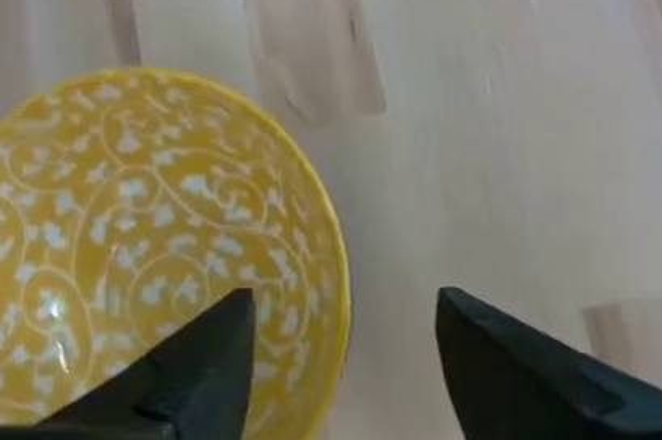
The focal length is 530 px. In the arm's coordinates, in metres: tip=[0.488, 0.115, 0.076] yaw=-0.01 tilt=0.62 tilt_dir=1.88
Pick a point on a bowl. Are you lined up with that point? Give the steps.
Bowl: pixel (133, 199)
Going straight down, the gripper lands at: (382, 336)
Offset right in the image: about -0.082 m
Offset up in the image: about 0.045 m
Image right, in the arm's axes = (cos(yaw), sin(yaw)) = (cos(-0.01), sin(-0.01)) = (1.000, -0.010)
Image up, in the arm's axes = (-sin(yaw), cos(yaw)) = (0.010, 1.000)
Move = offset right * image right + offset up * image up = -0.082 * (1.000, -0.010) + 0.045 * (0.010, 1.000) = (-0.082, 0.046) m
New position = tip + move = (0.488, 0.115) + (-0.082, 0.046) = (0.406, 0.161) m
Distance to move = sqrt((-0.082)^2 + 0.046^2) = 0.094 m
Lined up (within 0.02 m)? 0.094 >= 0.02, so no
